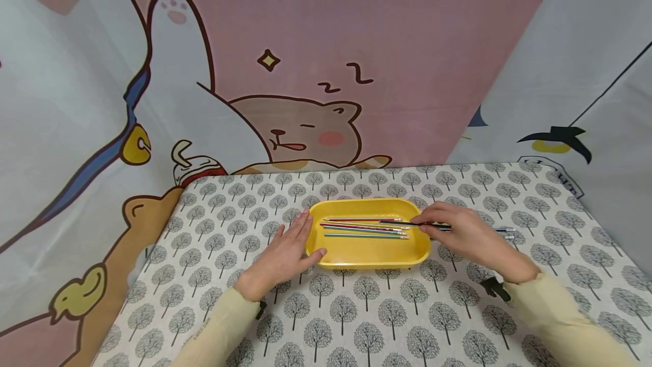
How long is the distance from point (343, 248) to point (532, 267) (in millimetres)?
311

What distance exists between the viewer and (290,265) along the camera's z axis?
0.421m

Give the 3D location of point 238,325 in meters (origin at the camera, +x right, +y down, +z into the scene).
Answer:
(-0.121, 0.232, 0.358)

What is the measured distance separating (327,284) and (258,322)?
14.9cm

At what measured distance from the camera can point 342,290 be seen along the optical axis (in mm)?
471

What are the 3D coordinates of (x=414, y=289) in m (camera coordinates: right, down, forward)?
(0.182, 0.222, 0.457)

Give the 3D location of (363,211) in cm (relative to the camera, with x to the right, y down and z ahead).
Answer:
(10.6, 7.0, 57.7)

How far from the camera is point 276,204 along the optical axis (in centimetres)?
64.0

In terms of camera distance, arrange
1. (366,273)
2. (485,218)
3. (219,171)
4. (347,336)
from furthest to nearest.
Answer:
1. (219,171)
2. (485,218)
3. (366,273)
4. (347,336)

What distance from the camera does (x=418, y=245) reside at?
1.691 ft

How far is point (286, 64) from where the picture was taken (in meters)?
0.436

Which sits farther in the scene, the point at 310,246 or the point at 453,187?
the point at 453,187

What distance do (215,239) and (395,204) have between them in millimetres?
442

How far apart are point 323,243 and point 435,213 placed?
0.257m

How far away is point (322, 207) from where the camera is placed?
57.6 cm

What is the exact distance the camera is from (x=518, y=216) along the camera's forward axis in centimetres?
54.3

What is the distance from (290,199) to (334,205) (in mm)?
134

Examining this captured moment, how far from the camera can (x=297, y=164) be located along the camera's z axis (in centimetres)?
68.7

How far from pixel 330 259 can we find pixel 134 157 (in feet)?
1.504

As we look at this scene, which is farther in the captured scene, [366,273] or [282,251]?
[366,273]

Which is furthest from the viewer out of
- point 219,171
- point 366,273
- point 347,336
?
point 219,171

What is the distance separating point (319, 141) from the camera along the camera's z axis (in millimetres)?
605

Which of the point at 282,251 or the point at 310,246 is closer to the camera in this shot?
the point at 282,251
